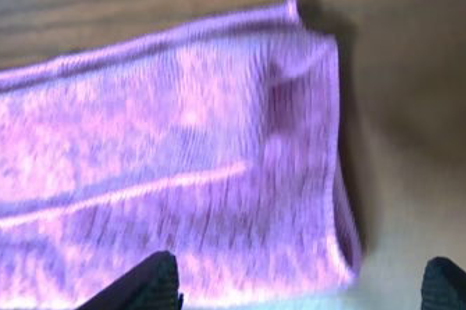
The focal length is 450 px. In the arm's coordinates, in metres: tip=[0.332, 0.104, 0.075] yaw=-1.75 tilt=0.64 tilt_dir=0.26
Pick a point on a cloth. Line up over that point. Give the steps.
Cloth: at (50, 168)
Where the gripper would land: (364, 247)
Gap right in the image ≈ -0.145 m
Gap up in the image ≈ 0.030 m
Image right, in the arm's axes = (cos(yaw), sin(yaw)) = (cos(-1.75), sin(-1.75)) = (-0.178, -0.984)
Image up, in the arm's axes = (-sin(yaw), cos(yaw)) = (0.984, -0.178)
Move = gap right × image right + gap up × image up = -0.145 × (-0.178, -0.984) + 0.030 × (0.984, -0.178) = (0.055, 0.137) m
New position = tip + move = (0.332, 0.104) + (0.055, 0.137) = (0.387, 0.241) m
Distance to move = √(0.055² + 0.137²) = 0.148 m
Already lined up (within 0.02 m)? 0.148 ≥ 0.02, so no
